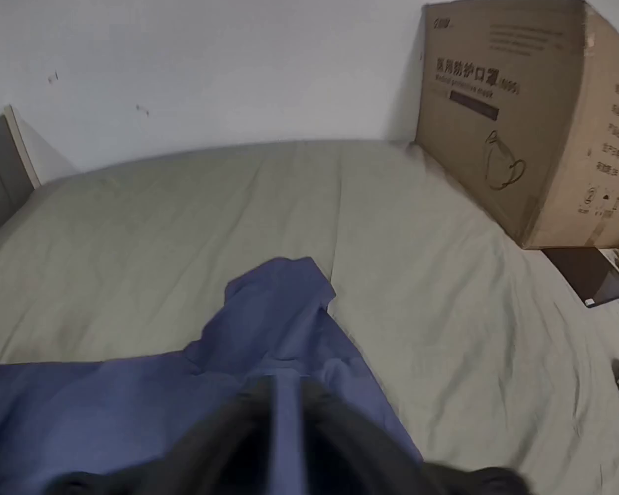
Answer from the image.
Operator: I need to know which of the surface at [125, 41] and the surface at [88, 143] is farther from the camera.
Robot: The surface at [88, 143].
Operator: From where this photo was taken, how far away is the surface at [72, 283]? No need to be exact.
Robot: 36 cm.
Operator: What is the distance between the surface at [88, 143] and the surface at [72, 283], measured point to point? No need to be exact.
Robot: 72 cm.
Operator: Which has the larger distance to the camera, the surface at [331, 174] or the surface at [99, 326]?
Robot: The surface at [331, 174].
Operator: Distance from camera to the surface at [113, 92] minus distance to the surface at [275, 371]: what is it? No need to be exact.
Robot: 44 cm.
